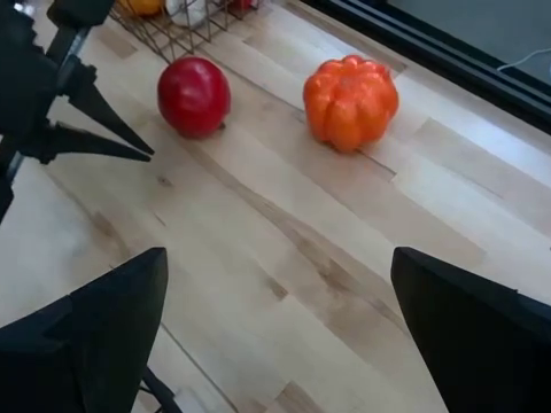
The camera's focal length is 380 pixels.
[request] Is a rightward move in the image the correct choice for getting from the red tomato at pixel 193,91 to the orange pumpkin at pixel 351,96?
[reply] Yes
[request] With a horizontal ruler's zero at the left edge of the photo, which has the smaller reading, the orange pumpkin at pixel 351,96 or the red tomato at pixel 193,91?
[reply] The red tomato
